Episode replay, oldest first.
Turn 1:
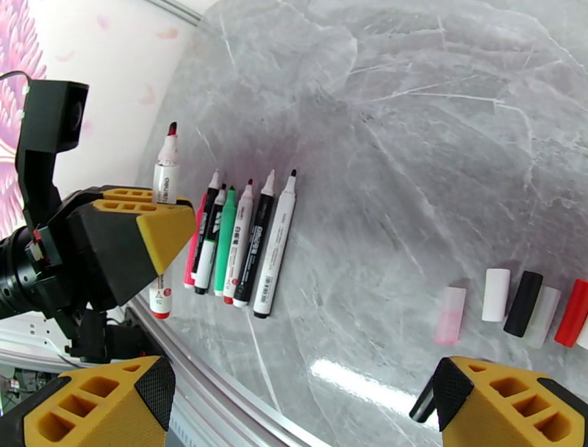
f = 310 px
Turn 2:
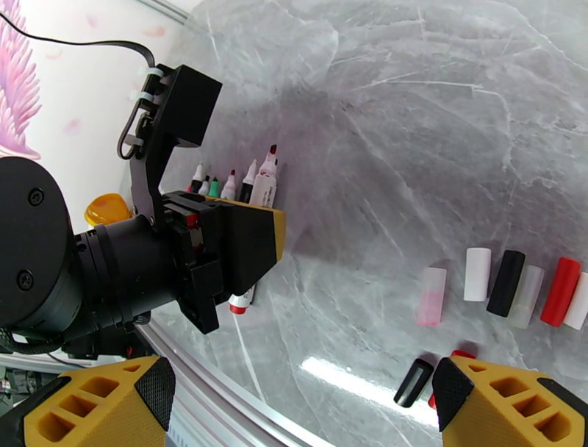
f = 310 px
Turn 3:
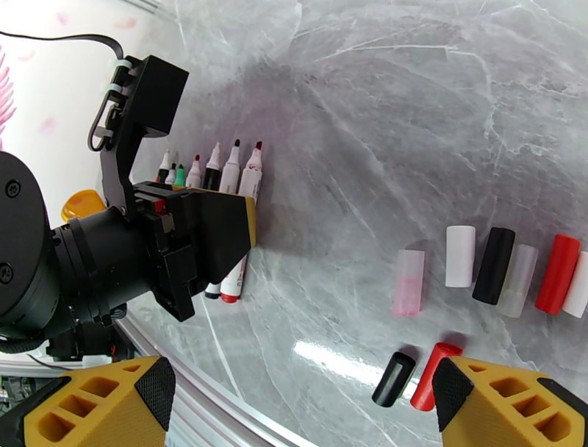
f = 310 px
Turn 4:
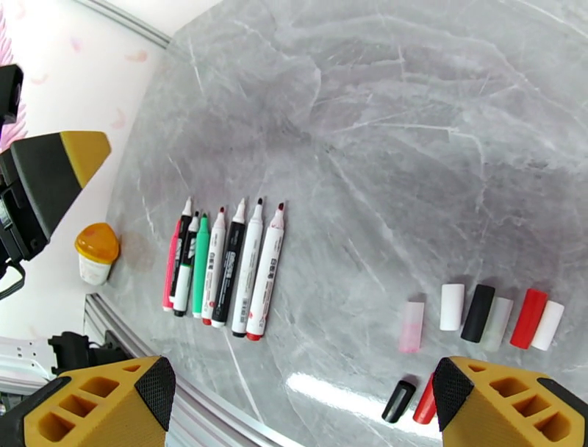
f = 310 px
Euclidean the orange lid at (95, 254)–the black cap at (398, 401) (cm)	54
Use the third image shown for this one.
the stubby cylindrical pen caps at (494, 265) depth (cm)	13
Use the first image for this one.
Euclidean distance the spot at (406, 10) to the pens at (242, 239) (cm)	29
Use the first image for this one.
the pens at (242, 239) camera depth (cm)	31
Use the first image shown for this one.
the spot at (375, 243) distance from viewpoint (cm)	23
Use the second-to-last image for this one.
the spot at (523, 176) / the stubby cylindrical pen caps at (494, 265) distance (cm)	5
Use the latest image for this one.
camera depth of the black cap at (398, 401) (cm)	19
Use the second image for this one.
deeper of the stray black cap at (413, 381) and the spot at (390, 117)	spot at (390, 117)
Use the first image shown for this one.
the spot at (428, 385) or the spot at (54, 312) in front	spot at (54, 312)
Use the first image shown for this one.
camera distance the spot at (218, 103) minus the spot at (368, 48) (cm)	17
